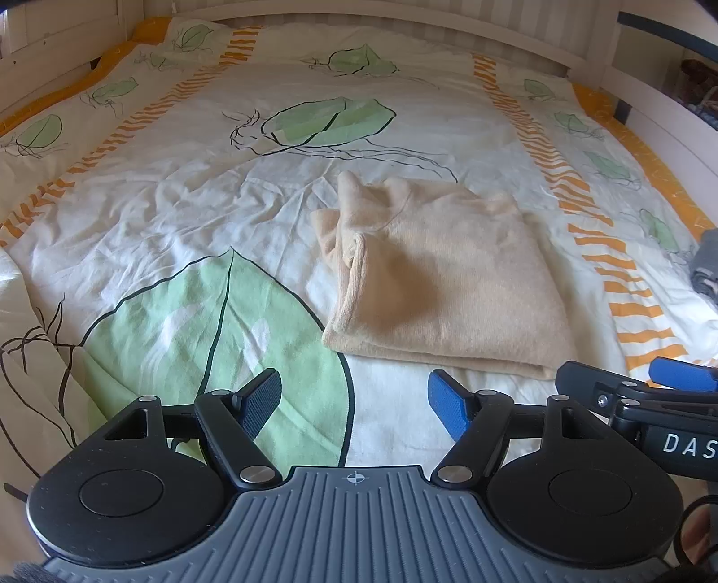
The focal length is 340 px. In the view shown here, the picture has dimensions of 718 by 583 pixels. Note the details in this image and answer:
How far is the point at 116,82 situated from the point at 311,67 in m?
0.557

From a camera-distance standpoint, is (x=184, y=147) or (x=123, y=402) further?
(x=184, y=147)

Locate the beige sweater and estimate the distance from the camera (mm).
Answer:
[444, 278], 228 mm

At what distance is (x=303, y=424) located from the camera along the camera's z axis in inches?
7.27

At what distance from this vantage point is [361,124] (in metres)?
0.493

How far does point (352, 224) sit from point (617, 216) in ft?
1.513

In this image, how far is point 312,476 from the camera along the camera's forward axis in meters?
0.061

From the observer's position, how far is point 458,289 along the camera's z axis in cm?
22.3

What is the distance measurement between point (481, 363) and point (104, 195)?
18.82 inches

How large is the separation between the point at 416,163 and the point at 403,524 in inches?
17.00

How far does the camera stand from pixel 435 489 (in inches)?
2.22

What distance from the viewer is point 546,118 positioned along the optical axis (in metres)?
0.701

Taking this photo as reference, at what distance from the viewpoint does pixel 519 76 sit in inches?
34.79

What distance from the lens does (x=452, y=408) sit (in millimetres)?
107

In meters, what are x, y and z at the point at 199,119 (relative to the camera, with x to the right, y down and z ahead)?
(-0.291, -0.337, 0.513)

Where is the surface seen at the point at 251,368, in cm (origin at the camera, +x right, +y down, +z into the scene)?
(-6.7, 4.5, 20.7)

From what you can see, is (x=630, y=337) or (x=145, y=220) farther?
(x=145, y=220)

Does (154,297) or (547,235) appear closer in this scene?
(154,297)

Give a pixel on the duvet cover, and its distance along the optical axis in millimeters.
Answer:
[180,215], 319 millimeters
